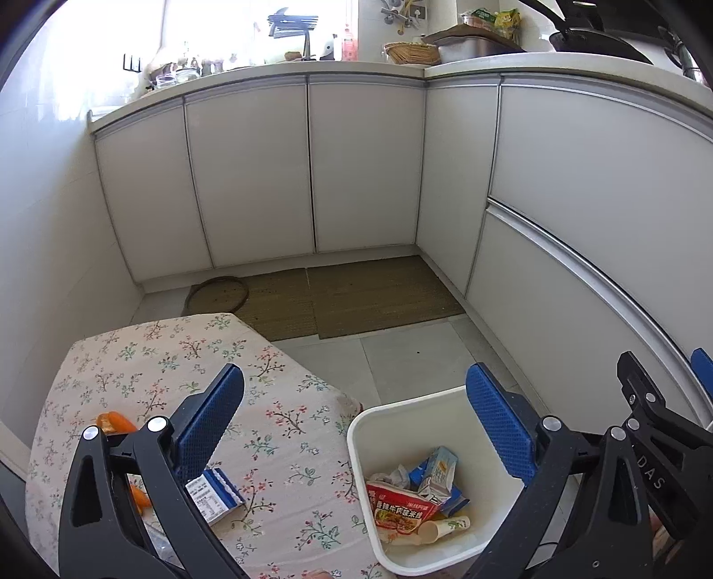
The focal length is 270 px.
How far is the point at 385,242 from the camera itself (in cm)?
107.0

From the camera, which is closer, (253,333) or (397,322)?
(253,333)

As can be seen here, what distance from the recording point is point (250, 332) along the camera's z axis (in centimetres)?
45.2

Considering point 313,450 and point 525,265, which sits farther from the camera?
point 525,265

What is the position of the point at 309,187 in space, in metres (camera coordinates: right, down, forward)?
(-0.159, -0.350, 0.871)

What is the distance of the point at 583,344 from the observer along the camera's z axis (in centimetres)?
37.3

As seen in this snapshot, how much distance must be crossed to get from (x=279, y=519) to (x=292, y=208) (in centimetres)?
88.3

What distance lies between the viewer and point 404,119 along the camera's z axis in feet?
2.603

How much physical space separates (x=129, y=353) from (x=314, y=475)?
391 millimetres

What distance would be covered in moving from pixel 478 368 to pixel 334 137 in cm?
87.7

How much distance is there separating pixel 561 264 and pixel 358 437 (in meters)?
0.466

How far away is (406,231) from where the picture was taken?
3.477ft

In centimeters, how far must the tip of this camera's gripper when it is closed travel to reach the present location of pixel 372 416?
22.8

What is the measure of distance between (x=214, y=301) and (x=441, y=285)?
847 mm

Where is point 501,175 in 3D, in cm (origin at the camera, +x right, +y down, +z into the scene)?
(34.0, -27.2, 54.0)

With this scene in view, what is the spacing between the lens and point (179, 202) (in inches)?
30.29

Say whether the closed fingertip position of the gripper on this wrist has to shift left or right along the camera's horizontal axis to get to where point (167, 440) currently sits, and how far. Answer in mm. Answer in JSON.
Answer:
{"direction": "left", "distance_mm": 55}

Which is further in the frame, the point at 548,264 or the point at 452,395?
the point at 548,264

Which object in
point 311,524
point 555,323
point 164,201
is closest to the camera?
point 311,524

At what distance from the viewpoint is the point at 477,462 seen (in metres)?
0.377

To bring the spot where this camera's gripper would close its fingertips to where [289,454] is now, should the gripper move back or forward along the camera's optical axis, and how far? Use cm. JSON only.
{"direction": "forward", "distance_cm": 14.6}

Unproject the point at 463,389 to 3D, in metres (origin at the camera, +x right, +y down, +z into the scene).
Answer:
(0.148, 0.135, 0.344)

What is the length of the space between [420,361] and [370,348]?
145 mm

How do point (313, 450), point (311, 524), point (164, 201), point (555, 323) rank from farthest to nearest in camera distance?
point (164, 201), point (555, 323), point (313, 450), point (311, 524)

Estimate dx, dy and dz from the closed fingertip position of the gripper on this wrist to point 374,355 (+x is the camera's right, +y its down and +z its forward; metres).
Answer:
(0.051, 0.140, 0.611)

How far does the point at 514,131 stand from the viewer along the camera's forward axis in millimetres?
452

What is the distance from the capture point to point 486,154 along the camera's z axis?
0.569 metres
